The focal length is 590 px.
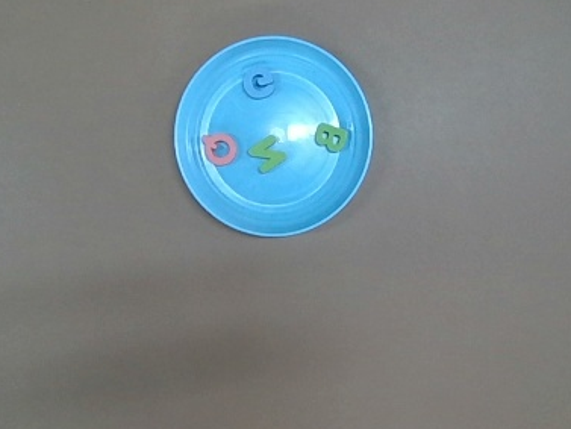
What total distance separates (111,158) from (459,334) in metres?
0.413

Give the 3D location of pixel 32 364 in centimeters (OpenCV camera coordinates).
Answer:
(-27.2, 16.2, 62.6)

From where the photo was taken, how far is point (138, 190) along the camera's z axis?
0.619 meters

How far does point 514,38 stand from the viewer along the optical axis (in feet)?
1.990

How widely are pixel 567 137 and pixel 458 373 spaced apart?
276 millimetres

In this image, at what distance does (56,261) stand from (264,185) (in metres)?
0.234

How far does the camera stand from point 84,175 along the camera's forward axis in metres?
0.620

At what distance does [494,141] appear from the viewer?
2.007 ft

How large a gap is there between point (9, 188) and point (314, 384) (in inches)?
15.07

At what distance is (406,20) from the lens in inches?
23.96

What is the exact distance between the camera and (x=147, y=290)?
622 millimetres

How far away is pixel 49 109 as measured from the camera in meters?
0.619

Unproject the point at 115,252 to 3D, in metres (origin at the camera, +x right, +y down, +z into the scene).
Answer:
(-0.179, 0.041, 0.622)

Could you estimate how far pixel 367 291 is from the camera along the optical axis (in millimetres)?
619

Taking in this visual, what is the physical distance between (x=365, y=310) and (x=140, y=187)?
27.1cm

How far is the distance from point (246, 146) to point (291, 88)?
2.95 inches

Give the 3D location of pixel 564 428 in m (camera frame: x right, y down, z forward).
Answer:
(0.306, 0.234, 0.620)

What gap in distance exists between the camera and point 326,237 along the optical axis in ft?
2.028
